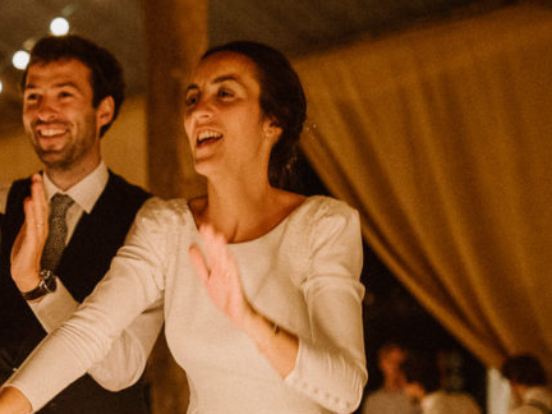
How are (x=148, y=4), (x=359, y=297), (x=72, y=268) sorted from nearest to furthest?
(x=359, y=297) < (x=72, y=268) < (x=148, y=4)

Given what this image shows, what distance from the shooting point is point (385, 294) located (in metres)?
6.79

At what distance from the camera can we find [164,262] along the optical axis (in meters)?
1.77

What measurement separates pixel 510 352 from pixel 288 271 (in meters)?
4.18

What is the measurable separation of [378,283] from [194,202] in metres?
5.03

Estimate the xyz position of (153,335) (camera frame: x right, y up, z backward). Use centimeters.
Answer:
(-23, -24, -202)

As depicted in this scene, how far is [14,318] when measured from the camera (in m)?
2.08

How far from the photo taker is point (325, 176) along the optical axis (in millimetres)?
6194

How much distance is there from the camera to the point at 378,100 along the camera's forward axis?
613cm

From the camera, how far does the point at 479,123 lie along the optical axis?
5.73 m

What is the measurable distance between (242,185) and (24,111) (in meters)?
0.61

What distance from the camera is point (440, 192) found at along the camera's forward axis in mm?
5828

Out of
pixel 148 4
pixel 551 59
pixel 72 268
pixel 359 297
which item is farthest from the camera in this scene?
pixel 551 59

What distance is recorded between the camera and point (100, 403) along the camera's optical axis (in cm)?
203

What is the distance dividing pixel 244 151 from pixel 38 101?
1.77 feet

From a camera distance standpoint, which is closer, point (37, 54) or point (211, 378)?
point (211, 378)

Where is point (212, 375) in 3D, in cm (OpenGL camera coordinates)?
(-10, -26, -167)

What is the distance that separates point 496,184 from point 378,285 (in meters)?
1.41

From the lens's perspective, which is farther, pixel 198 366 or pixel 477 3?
pixel 477 3

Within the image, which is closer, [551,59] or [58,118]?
[58,118]

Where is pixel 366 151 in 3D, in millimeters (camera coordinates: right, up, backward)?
(488, 306, -6135)

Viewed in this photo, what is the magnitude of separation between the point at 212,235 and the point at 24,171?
6983mm

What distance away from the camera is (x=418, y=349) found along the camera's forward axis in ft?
21.6
